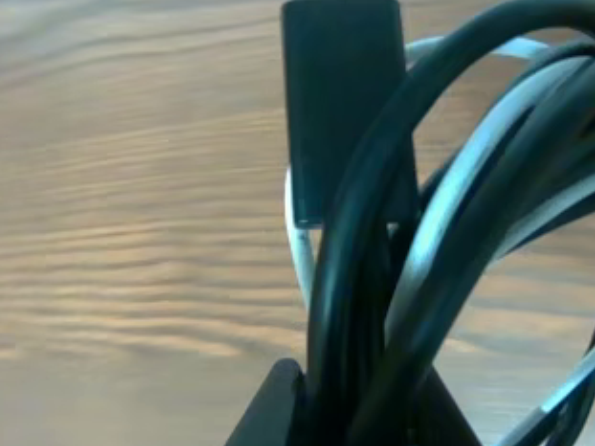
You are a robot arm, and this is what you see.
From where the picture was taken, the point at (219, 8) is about 406 millimetres away.
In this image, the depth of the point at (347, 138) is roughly 89 millimetres.
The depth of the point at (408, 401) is 71 millimetres.
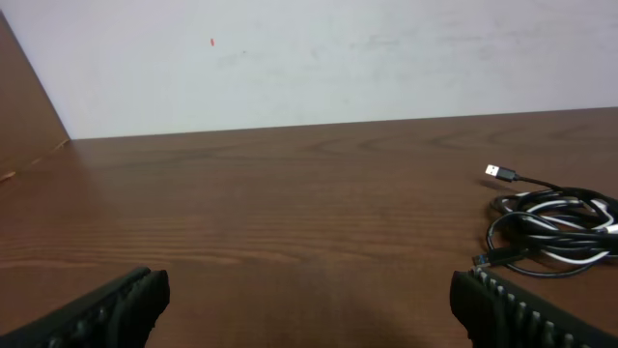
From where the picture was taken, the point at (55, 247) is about 370 millimetres away.
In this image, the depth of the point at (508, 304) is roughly 76 millimetres.
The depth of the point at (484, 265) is 295 millimetres.
